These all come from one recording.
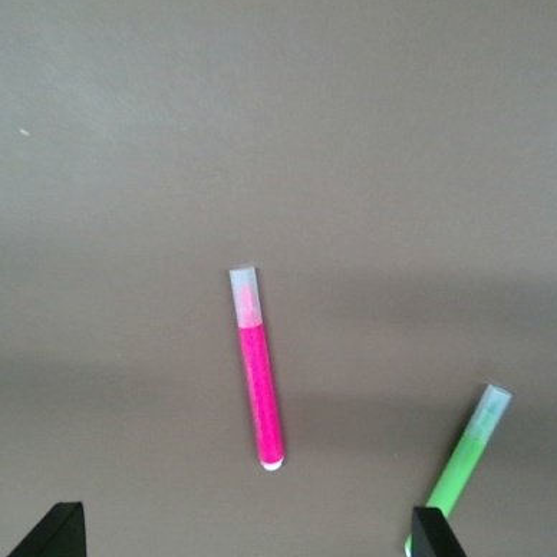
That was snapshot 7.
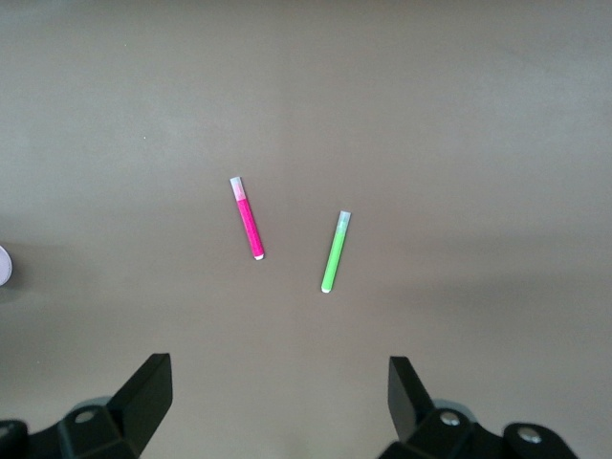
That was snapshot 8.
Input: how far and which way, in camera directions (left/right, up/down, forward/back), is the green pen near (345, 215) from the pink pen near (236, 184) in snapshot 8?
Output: Right 166 millimeters / down 48 millimeters / forward 1 millimeter.
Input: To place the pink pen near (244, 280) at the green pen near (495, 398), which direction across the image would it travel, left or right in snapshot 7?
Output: Right.
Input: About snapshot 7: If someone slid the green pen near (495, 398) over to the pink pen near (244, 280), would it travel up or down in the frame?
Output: Up.
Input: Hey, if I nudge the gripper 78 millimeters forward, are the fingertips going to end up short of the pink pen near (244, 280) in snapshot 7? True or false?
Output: True.
